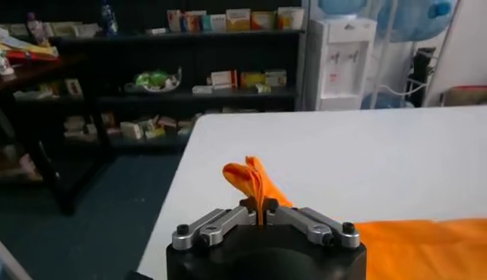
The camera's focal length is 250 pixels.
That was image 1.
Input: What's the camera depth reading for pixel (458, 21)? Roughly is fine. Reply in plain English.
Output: Pixel (458, 21) sits 164 cm from the camera.
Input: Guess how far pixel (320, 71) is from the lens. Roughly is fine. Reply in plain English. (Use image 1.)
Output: Judging by eye, pixel (320, 71) is 145 cm from the camera.
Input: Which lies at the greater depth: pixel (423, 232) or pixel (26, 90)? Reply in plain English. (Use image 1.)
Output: Between pixel (423, 232) and pixel (26, 90), the more distant from the lens is pixel (26, 90).
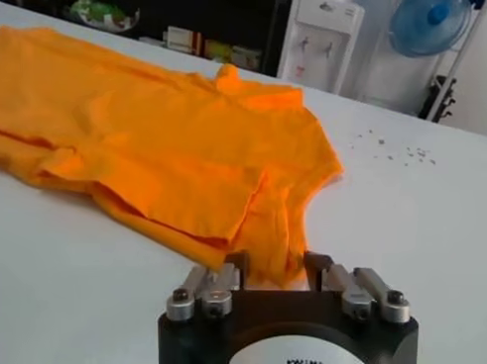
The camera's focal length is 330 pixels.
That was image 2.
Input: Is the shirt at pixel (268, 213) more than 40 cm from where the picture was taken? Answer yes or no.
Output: no
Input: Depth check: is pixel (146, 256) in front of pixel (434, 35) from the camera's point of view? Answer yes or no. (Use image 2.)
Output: yes
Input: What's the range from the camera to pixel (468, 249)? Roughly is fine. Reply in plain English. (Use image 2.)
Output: Measured from the camera, pixel (468, 249) is 28 cm away.
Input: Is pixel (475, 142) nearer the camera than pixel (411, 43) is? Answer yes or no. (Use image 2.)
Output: yes
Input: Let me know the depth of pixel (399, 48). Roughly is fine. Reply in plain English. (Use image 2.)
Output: Looking through the camera, pixel (399, 48) is about 135 cm away.
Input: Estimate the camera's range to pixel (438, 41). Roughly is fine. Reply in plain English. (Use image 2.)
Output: Pixel (438, 41) appears at a camera distance of 120 cm.
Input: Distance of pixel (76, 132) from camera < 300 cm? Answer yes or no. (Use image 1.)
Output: yes
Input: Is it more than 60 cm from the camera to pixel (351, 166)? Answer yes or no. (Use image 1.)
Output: no
